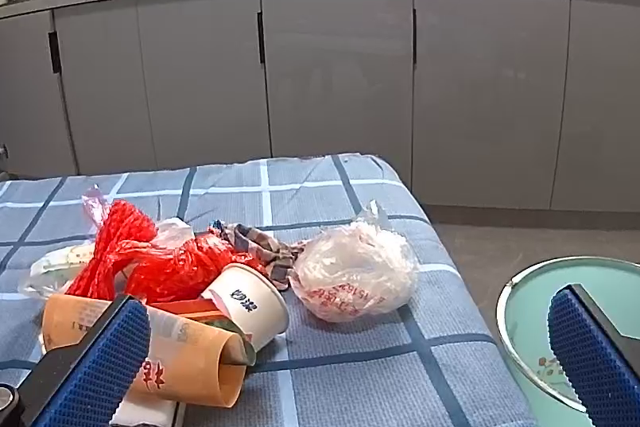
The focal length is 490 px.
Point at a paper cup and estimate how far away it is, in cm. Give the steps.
Pixel: (241, 292)
Edge pixels: (222, 272), (278, 333)
Apparent size = √((278 - 222)² + (333 - 272)²) = 83 px
True size ≈ 6.0 cm
Depth = focal length · true size / apparent size = 490 · 6.0 / 83 = 35.4 cm
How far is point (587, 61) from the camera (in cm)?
120.1
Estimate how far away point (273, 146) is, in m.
1.481
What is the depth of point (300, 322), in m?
0.386
